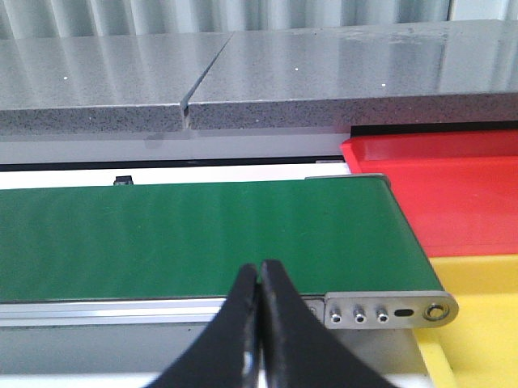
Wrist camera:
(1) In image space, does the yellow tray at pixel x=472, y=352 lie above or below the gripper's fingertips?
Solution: below
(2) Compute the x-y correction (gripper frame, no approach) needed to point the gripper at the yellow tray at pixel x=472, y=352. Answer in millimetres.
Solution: right: 150 mm, down: 142 mm
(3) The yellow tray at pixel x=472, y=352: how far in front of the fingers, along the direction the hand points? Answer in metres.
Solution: roughly 0.130 m
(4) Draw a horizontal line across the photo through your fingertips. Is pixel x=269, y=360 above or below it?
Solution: below
